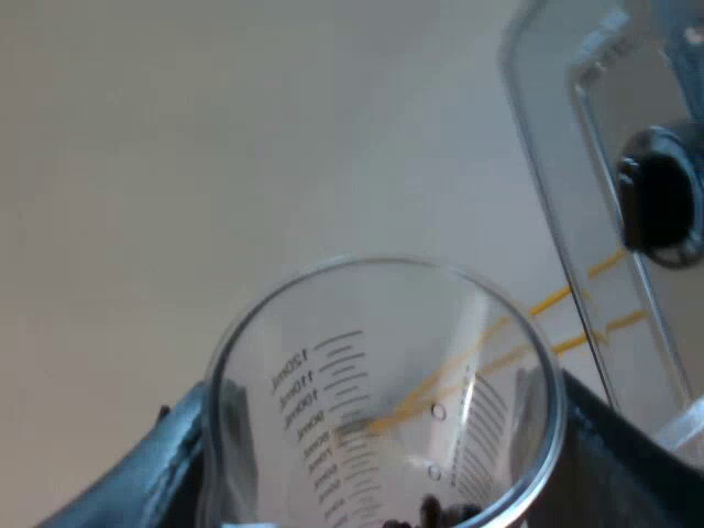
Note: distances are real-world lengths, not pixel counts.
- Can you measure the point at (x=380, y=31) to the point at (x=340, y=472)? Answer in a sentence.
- It comes to 62.0 cm.
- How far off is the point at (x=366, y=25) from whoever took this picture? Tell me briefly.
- 68.9 cm from the camera.
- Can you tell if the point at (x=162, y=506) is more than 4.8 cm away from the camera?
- yes
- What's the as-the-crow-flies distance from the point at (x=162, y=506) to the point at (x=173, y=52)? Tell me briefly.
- Close to 64.0 cm.
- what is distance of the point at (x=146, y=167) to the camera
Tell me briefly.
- About 64.6 cm.
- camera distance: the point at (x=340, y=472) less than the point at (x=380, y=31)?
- yes
